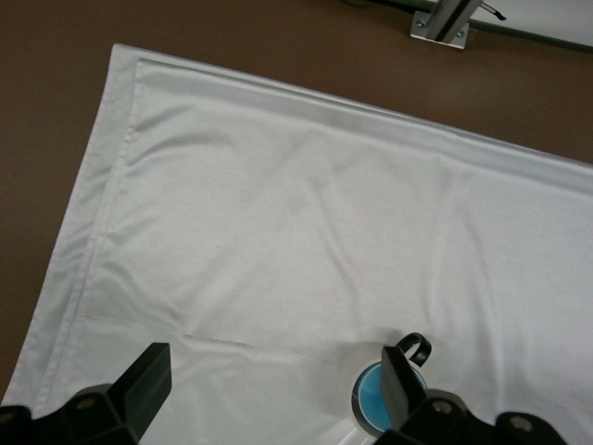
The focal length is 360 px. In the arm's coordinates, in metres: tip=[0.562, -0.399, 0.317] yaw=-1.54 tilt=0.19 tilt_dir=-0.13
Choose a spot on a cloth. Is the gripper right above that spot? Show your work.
Cloth: at (260, 224)
Going straight down, the gripper lands at: (285, 297)
Gap right in the image ≈ -0.032 m
Gap up in the image ≈ 0.098 m
Image right, in the arm's axes = (cos(yaw), sin(yaw)) = (cos(-1.54), sin(-1.54)) = (0.031, -1.000)
Image up, in the arm's axes = (-sin(yaw), cos(yaw)) = (1.000, 0.031)
Move = gap right × image right + gap up × image up = -0.032 × (0.031, -1.000) + 0.098 × (1.000, 0.031) = (0.097, 0.035) m
Goal = tip + move = (0.562, -0.399) + (0.097, 0.035) = (0.659, -0.364) m
Length of the move = √(0.097² + 0.035²) = 0.103 m
Lined up (within 0.02 m)? 0.103 ≥ 0.02, so no
